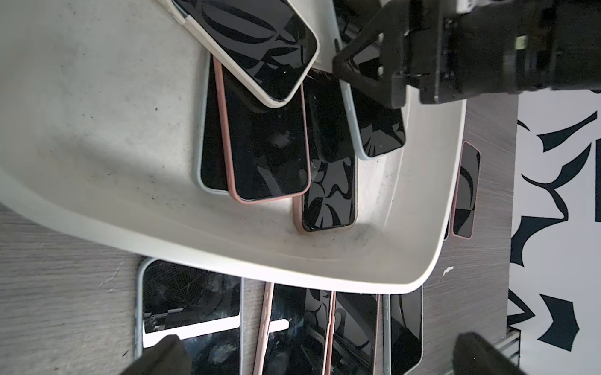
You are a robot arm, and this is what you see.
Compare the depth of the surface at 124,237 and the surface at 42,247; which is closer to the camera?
The surface at 124,237.

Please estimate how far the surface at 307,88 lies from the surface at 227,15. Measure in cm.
9.1 centimeters.

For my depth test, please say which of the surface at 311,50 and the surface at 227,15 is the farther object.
The surface at 311,50.

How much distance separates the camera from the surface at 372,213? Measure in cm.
33.5 centimeters.

